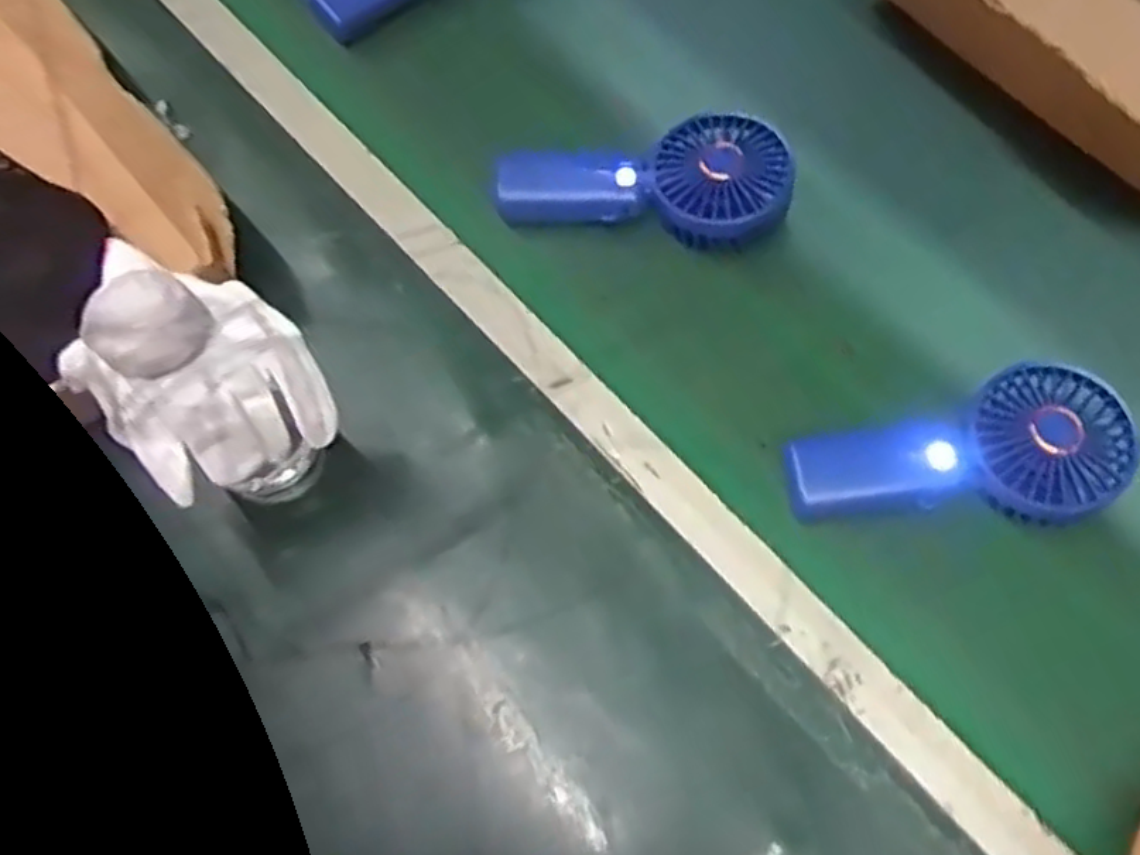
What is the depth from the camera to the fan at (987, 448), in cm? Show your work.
Opposite edges: (787, 444), (1139, 444)
Actual size parallel to the image plane ~ 19.4 cm
Size in the image = 1139 - 787 = 352 px
Focal length ~ 950 px
Depth = focal length * actual size / size in the image = 950 * 19.4 / 352 = 52.4 cm
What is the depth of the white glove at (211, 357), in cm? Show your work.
Opposite edges: (79, 324), (336, 435)
Actual size parallel to the image plane ~ 13.2 cm
Size in the image = sqrt((336 - 79)**2 + (435 - 324)**2) = 280 px
Depth = focal length * actual size / size in the image = 950 * 13.2 / 280 = 44.8 cm
